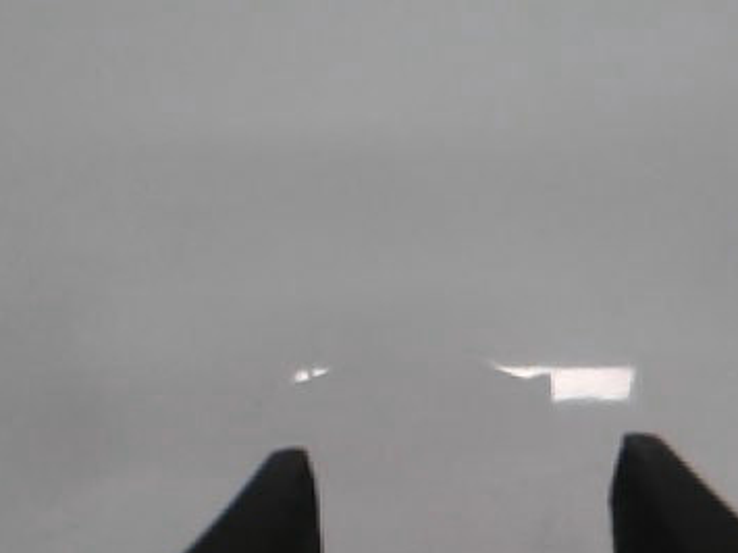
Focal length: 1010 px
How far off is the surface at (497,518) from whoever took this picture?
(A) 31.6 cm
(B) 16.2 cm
A
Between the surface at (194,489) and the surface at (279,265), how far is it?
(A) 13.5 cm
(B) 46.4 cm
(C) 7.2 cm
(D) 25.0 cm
C
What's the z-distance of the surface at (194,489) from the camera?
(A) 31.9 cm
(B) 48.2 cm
A
